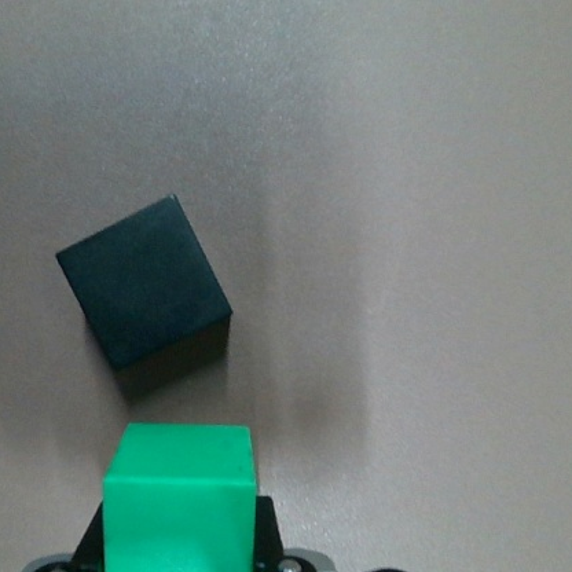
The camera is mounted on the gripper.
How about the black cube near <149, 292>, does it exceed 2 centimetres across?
yes
